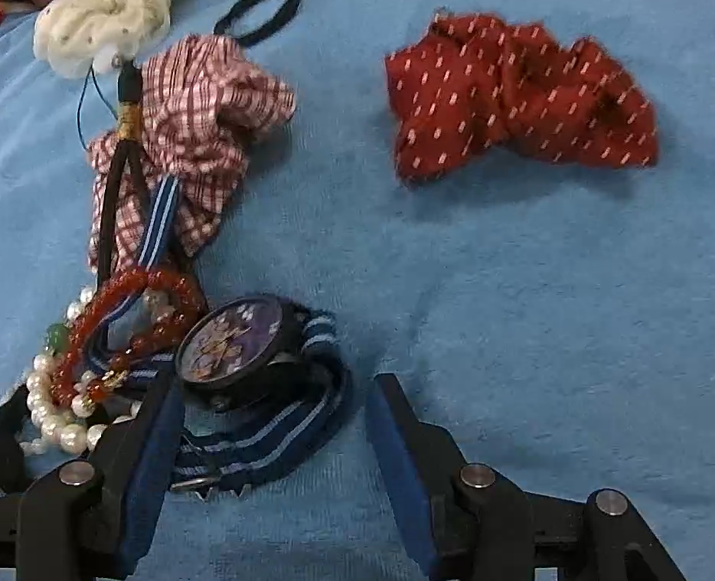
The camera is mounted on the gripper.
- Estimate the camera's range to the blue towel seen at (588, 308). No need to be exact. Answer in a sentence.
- Its depth is about 13 centimeters.
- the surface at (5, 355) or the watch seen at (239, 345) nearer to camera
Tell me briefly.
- The watch seen at (239, 345).
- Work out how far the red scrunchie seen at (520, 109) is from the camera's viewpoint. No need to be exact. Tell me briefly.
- 13 centimeters.
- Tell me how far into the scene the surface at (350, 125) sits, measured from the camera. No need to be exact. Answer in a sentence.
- It's 17 centimeters away.
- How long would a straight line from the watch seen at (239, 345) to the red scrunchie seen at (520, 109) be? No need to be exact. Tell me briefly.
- Best guess: 11 centimeters.
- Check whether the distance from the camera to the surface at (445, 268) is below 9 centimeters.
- no
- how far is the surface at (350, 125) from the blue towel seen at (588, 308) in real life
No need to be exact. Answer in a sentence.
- They're about 11 centimeters apart.
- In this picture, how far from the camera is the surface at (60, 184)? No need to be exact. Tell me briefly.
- About 19 centimeters.
